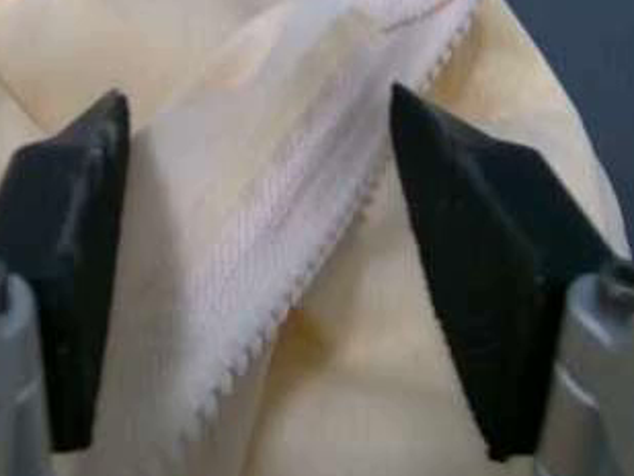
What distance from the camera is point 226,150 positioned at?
0.141 metres

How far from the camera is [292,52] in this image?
0.145m

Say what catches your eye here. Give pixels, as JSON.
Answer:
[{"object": "yellow garment", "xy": [165, 271]}]

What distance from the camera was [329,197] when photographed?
5.83 inches

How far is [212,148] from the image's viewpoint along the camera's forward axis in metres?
0.141

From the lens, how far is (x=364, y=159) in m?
0.151

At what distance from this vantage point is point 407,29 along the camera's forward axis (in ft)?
0.514
